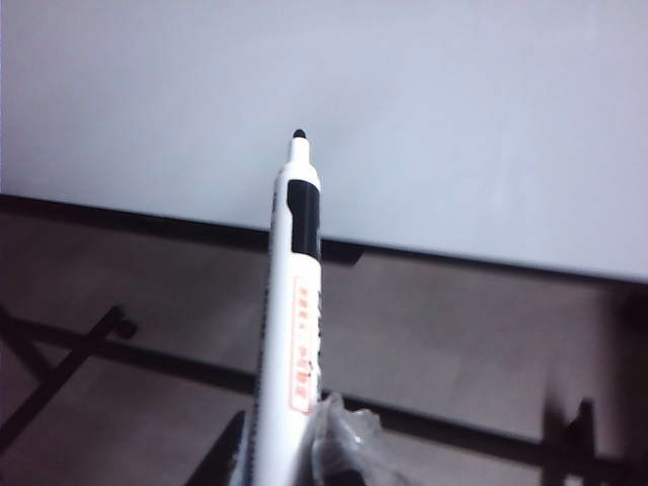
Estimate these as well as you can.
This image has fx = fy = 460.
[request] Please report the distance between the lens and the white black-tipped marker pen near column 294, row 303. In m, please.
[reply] I'd estimate 0.100 m.
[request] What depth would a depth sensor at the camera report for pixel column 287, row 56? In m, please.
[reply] It's roughly 0.400 m from the lens.
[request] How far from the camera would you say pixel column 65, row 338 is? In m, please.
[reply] 0.977 m, roughly.
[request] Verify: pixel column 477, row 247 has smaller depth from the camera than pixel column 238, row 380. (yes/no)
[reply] Yes
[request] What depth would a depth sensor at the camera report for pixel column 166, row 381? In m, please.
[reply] About 1.256 m from the camera.
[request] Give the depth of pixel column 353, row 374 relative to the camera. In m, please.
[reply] Its depth is about 1.198 m.
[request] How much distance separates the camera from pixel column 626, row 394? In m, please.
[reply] Looks like 1.057 m.
